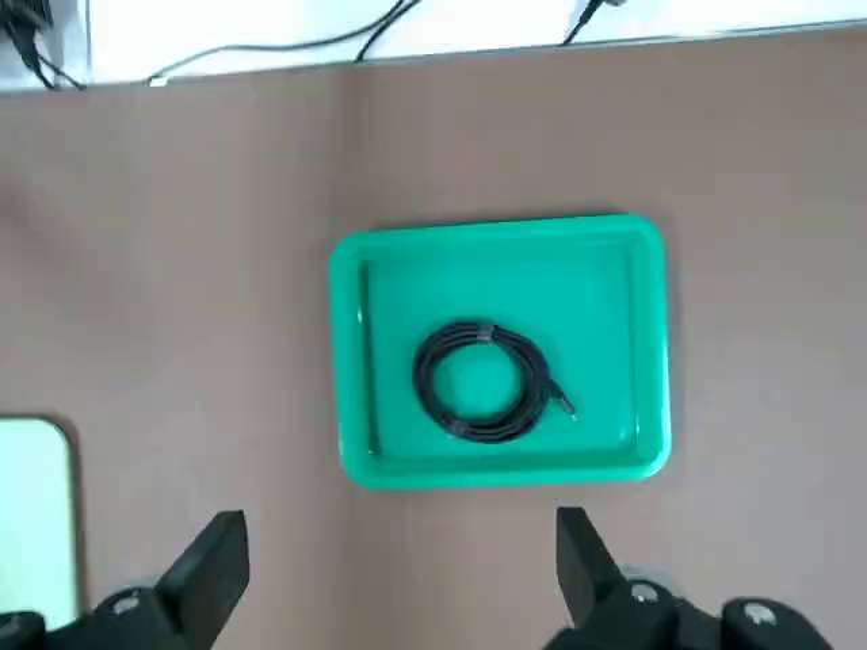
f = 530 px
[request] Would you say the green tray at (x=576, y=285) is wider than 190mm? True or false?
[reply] true
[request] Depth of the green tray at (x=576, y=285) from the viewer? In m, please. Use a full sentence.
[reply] Relative to the camera, the green tray at (x=576, y=285) sits at a depth of 0.547m.
